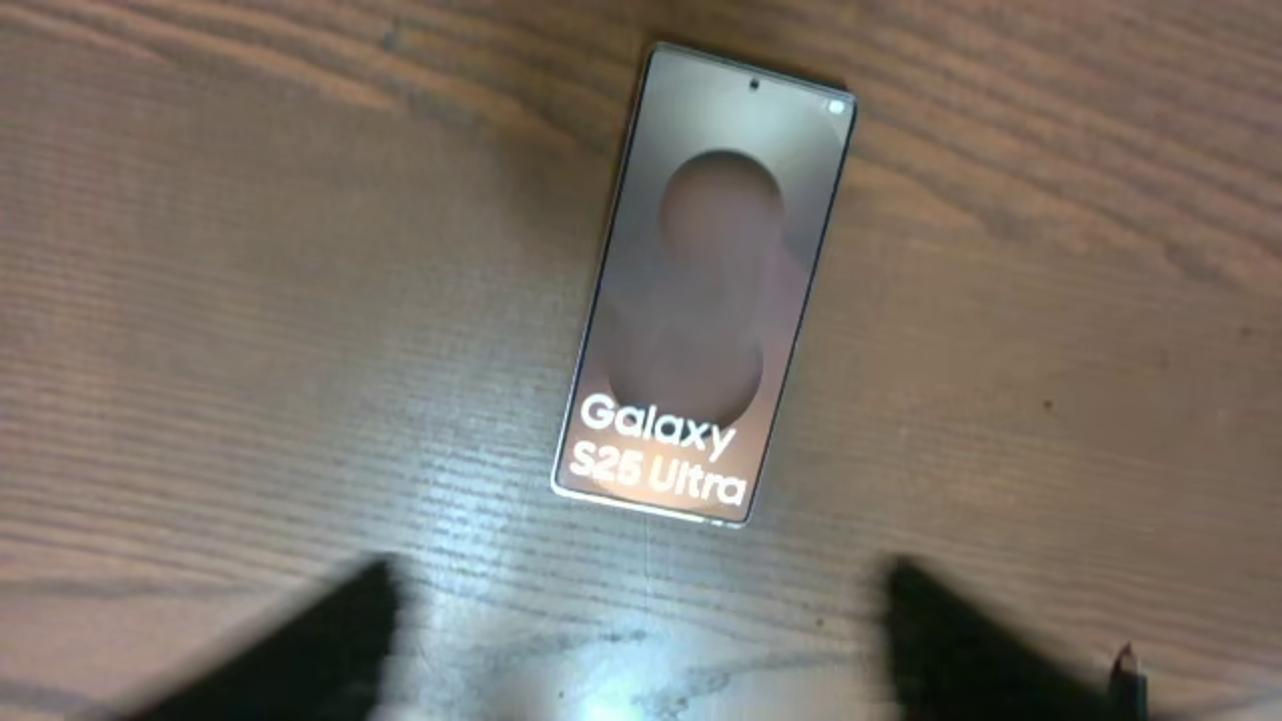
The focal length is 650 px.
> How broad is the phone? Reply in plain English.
Measured across, the phone comes to 7.6 cm.
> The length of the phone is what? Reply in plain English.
The length of the phone is about 16.2 cm.
